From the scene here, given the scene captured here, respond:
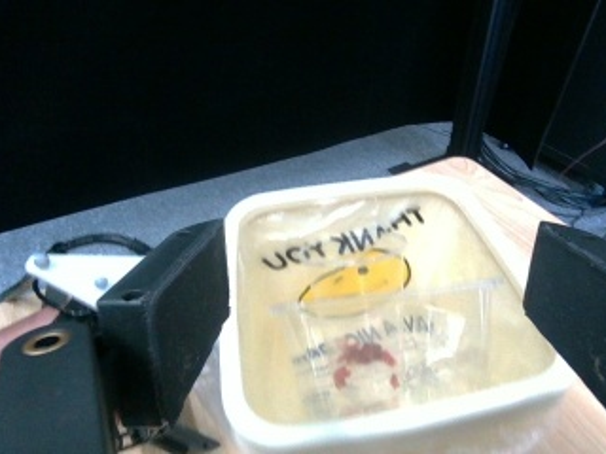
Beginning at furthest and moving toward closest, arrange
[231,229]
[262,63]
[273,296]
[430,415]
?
[262,63] > [273,296] > [231,229] > [430,415]

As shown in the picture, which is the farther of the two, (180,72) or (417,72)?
(417,72)

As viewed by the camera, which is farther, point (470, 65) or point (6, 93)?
point (470, 65)

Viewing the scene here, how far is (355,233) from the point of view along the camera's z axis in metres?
0.294

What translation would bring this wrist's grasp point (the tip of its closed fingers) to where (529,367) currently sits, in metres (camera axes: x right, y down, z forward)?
(0.092, 0.060, 0.080)

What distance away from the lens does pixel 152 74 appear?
1.115 metres

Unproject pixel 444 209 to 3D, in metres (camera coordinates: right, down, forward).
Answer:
(0.097, -0.012, 0.276)

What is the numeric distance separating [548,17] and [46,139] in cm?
140.5

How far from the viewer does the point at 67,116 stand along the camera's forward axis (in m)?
1.108

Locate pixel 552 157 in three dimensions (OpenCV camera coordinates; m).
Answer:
(0.885, -0.246, 1.390)

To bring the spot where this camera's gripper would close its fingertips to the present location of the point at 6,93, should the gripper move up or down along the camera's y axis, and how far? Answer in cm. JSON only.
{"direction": "up", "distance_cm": 32.6}

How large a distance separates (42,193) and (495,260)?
4.321ft

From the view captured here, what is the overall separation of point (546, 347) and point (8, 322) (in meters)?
0.441

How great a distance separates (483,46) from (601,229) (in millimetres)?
717

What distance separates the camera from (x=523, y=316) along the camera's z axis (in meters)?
0.200

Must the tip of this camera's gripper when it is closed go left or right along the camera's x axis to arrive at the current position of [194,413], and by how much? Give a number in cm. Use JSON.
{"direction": "left", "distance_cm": 9.9}

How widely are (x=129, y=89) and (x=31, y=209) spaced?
0.469 metres

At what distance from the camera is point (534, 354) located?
18.8cm

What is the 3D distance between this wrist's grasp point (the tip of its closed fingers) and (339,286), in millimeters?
215

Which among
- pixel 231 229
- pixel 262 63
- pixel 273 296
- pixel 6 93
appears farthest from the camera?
pixel 262 63

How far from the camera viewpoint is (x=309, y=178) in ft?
4.847

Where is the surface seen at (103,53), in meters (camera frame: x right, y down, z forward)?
(-0.488, -0.425, 1.044)

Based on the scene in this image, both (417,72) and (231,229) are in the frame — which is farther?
(417,72)

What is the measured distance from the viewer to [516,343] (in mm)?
204

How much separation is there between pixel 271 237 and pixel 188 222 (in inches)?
44.17

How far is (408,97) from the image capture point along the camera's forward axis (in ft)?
4.801

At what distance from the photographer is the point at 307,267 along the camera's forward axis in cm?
30.6
